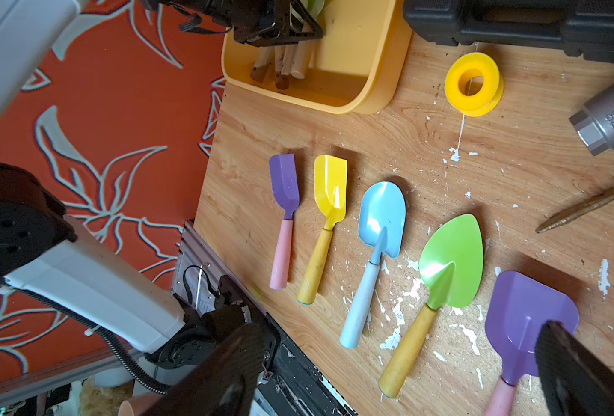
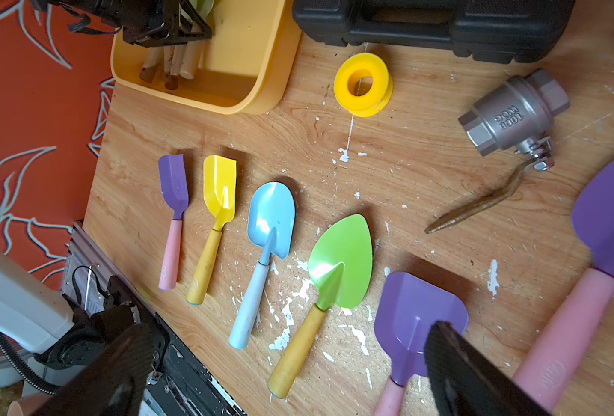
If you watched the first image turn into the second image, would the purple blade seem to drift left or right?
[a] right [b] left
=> b
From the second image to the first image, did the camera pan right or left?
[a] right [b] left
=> b
